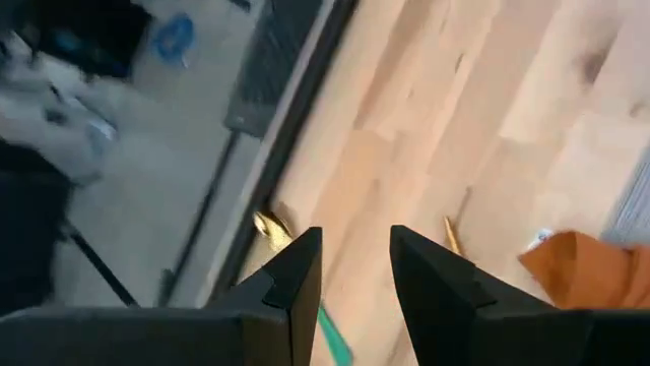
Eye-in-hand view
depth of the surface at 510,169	0.254m
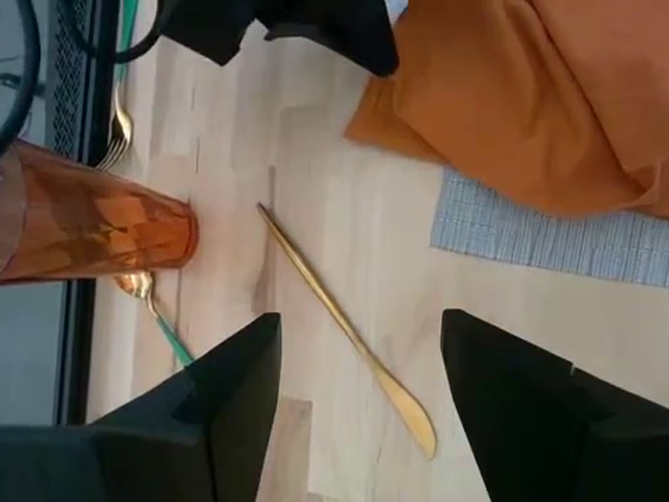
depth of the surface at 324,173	0.339m
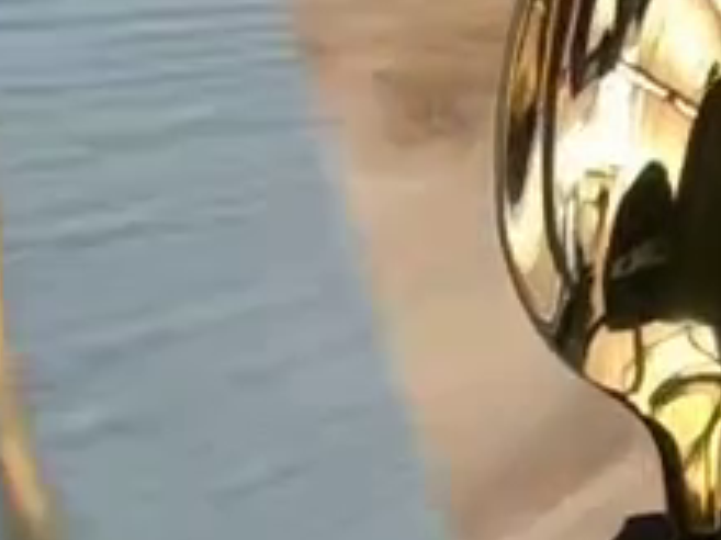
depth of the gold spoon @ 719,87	0.099m
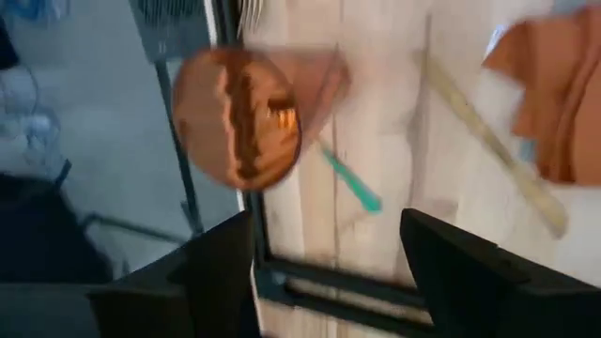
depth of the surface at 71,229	2.167m
